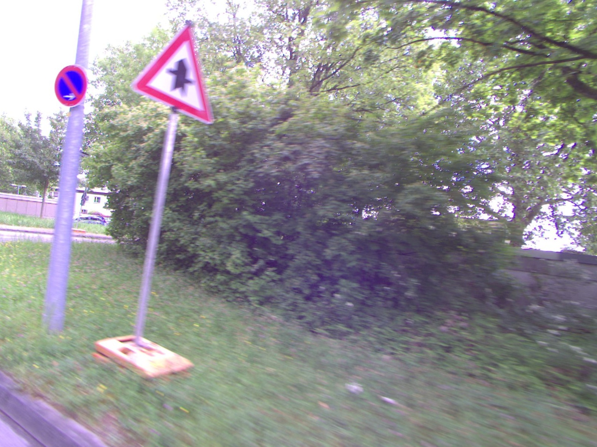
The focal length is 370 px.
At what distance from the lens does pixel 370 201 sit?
5345 mm

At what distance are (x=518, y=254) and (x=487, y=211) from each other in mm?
1096

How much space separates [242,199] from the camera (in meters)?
6.15

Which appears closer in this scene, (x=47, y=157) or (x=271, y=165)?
(x=271, y=165)

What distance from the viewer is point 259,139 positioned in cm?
661

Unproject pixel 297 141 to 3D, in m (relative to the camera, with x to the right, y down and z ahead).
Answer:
(-0.01, -1.19, 5.59)

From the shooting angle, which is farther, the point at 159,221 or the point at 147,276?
the point at 159,221

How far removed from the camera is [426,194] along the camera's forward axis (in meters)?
4.73

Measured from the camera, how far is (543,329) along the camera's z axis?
5477 mm

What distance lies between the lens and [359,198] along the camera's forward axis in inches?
214

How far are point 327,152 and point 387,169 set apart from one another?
1.18 meters

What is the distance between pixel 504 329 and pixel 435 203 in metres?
2.25

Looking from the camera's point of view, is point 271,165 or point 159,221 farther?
point 159,221

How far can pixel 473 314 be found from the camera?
16.5 feet

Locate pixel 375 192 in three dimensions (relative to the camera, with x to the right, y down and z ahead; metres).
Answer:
(1.10, -0.43, 5.20)

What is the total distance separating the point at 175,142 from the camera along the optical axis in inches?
340

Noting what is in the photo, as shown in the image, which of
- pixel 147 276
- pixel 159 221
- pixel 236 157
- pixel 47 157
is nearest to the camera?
pixel 236 157

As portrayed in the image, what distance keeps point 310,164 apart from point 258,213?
2266 mm

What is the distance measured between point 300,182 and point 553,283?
205 inches

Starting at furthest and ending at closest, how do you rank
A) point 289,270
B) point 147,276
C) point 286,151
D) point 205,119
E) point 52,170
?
1. point 52,170
2. point 147,276
3. point 289,270
4. point 286,151
5. point 205,119

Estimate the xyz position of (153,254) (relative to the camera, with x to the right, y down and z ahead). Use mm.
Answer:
(-3548, 735, 9079)

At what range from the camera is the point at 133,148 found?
866cm

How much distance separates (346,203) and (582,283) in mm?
4778
